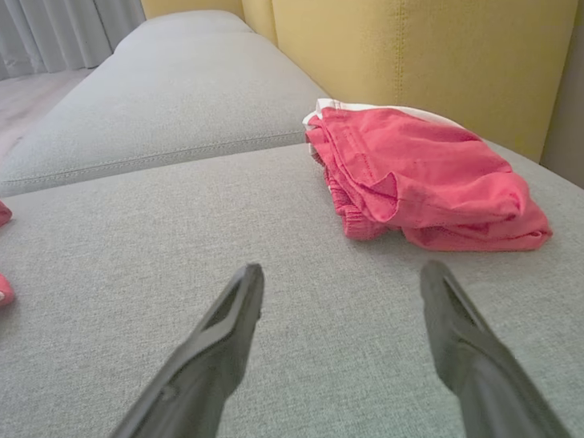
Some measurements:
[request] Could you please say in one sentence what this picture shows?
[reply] A folded pinkish-red and white piece of fabric lies on a light grey sofa with a yellow back, seen from between two dark gripper fingers.
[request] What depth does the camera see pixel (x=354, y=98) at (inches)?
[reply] Pixel (x=354, y=98) sits about 26.9 inches away.
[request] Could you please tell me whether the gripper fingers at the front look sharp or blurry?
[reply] Somewhat blurry
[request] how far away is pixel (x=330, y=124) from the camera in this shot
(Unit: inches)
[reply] The depth is 11.7 inches.
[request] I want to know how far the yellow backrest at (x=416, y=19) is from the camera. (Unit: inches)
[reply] The depth is 20.3 inches.
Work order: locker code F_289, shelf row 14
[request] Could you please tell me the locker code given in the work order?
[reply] F_289
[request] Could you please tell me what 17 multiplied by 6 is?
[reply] 102
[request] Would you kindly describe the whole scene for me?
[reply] A grey upholstered sofa with a yellow back fills most of the view, and a folded pinkish-red and white cloth item rests on the seat. Two dark gripper fingers reach in from the bottom, and bits of something reddish show at the left edge. Grey curtains hang in the upper left background.
